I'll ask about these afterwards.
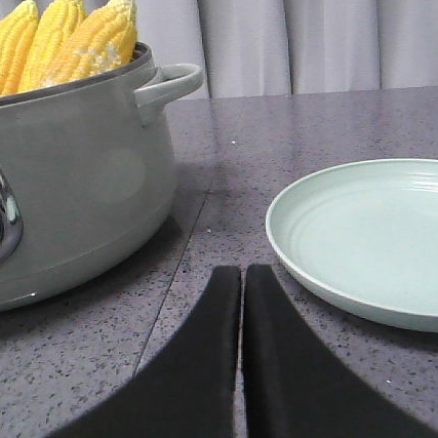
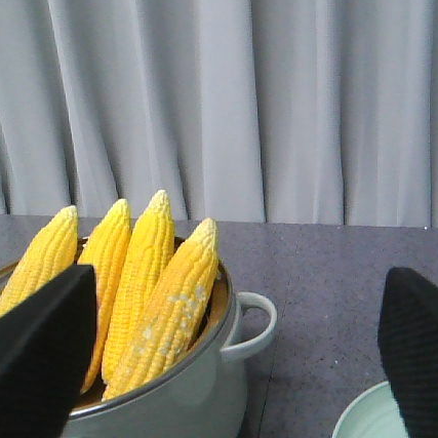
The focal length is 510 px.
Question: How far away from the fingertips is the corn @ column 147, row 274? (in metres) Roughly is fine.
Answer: 0.35 m

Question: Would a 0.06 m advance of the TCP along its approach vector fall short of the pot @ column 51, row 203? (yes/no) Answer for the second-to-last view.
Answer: Yes

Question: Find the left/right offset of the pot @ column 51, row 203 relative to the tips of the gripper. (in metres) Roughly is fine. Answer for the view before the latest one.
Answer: 0.10 m to the left

